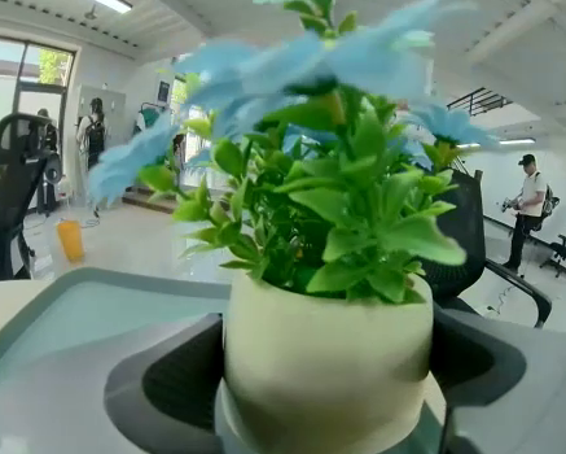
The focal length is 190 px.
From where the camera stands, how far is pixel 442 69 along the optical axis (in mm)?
1580

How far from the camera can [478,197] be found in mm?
534

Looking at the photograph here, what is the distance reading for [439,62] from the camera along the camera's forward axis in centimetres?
153.8

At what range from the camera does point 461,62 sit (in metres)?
1.410

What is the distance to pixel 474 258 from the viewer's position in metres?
0.528

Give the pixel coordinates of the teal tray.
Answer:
(106, 302)

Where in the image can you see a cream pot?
(328, 367)
